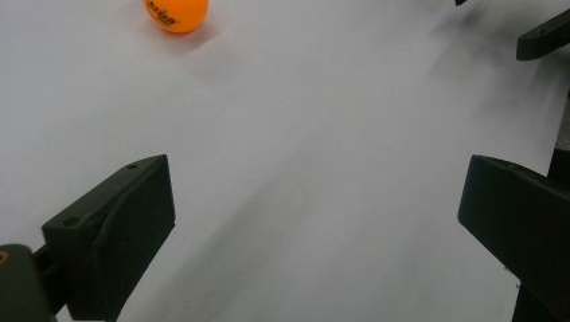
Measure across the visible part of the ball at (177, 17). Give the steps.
Actual span ≈ 3.3 cm
Opposite edges: (151, 17), (205, 17)
Apparent span = 205 - 151 = 54 px
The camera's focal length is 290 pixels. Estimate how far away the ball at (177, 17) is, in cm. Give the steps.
Depth = focal length × actual span / apparent span = 290 × 3.3 / 54 = 17.7 cm
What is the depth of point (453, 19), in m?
0.273
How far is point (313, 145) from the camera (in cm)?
18.2
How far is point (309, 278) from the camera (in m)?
0.147
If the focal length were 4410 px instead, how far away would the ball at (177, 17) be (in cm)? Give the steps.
Depth = focal length × actual span / apparent span = 4410 × 3.3 / 54 = 269.5 cm
